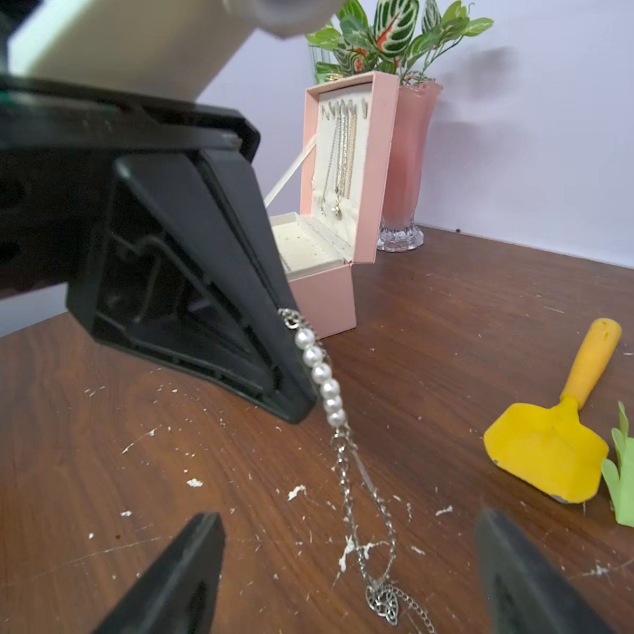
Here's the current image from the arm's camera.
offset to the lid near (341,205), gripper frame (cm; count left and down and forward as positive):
(0, -1, 41)
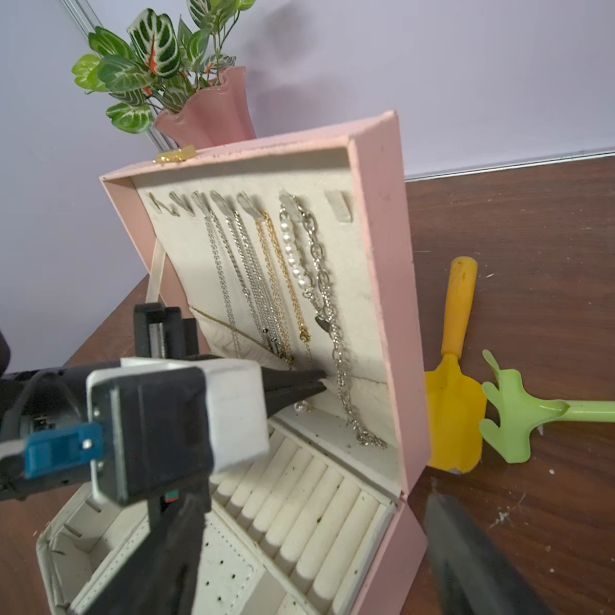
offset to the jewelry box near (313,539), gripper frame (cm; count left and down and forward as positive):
(-1, 11, 6)
